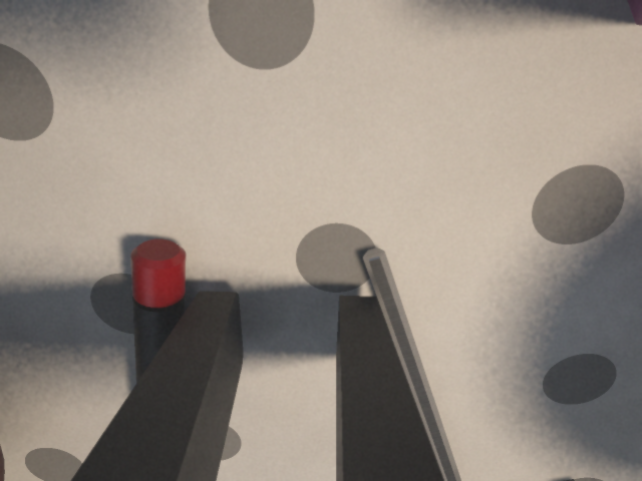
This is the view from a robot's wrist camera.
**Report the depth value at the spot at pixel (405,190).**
about 7.6 centimetres

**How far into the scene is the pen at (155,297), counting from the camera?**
about 7.7 centimetres

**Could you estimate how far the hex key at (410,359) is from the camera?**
about 8.9 centimetres

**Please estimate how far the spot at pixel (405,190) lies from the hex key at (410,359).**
about 3.4 centimetres

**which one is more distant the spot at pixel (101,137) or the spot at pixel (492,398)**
the spot at pixel (492,398)

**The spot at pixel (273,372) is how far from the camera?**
about 9.7 centimetres

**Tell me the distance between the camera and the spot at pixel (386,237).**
about 8.0 centimetres

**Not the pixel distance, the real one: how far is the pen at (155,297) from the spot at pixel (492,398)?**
about 7.1 centimetres

